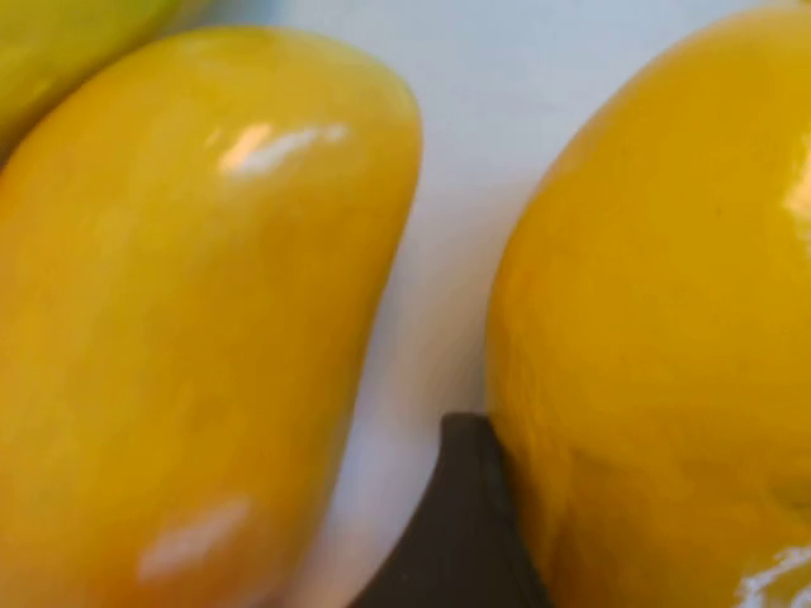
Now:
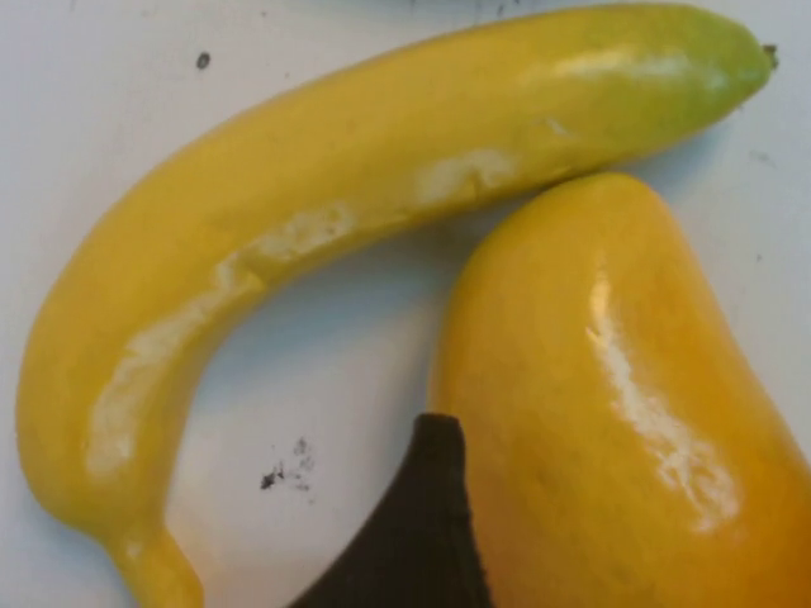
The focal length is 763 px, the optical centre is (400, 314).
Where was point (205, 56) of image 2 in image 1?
out of view
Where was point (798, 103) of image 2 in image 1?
out of view
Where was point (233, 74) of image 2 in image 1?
out of view
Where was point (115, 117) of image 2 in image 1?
out of view
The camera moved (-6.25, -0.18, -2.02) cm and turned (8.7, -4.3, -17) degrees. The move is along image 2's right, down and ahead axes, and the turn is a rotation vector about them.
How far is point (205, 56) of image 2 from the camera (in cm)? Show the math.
Same point in image 1: out of view, so can't triangulate
Depth by eye ≈ 17.9 cm
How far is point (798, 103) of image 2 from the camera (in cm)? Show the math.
Same point in image 1: out of view, so can't triangulate
Depth by eye ≈ 15.9 cm
